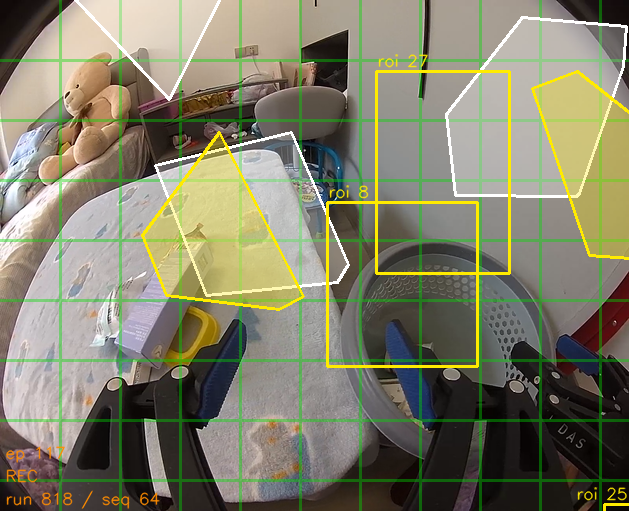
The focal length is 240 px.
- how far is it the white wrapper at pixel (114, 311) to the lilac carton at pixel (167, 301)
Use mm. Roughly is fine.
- They're about 91 millimetres apart.
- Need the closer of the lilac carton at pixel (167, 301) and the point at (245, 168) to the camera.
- Should be the lilac carton at pixel (167, 301).
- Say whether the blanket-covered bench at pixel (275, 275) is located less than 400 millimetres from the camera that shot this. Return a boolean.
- true
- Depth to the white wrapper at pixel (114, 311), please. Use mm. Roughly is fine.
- The depth is 199 millimetres.
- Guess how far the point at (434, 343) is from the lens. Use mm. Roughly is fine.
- It's 384 millimetres away.
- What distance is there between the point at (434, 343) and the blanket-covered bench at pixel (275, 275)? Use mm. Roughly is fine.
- 308 millimetres or so.
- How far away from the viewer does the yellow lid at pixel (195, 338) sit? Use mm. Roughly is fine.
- About 207 millimetres from the camera.
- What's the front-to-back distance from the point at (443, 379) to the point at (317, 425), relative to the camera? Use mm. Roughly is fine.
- Something like 99 millimetres.
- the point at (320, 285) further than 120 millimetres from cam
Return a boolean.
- true
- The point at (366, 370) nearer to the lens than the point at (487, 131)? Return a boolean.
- true
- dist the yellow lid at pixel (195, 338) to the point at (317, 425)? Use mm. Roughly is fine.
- Somewhere around 138 millimetres.
